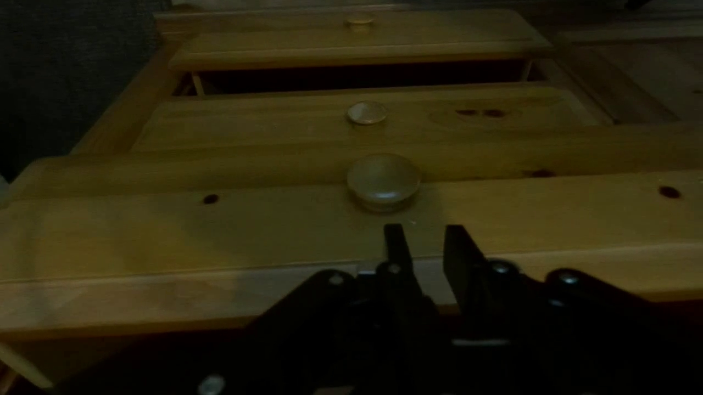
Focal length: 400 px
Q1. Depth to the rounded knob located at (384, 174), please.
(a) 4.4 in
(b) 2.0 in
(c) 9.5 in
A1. c

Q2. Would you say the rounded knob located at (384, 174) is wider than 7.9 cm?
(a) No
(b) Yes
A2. a

